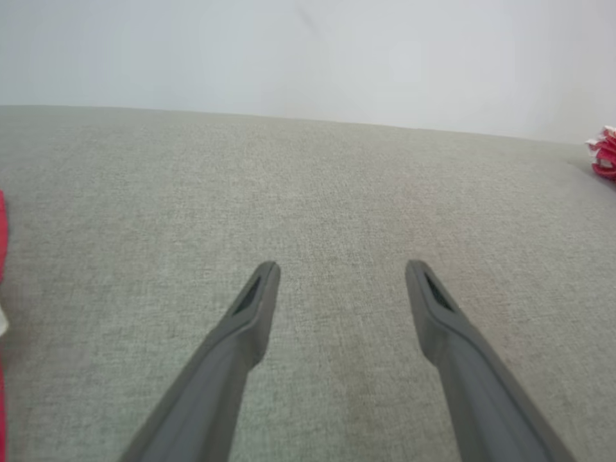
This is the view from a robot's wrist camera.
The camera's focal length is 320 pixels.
- farther-by pixel <520, 144> vs pixel <54, 440>: 27.2 cm
- closest between pixel <141, 271> and pixel <410, 247>: Pixel <141, 271>
- camera-to-pixel <93, 101> distance: 46.9 cm
- far object pixel <165, 294> vs pixel <99, 354>: Pixel <165, 294>
- distance from pixel <141, 271> to pixel <165, 294>: 1.9 cm
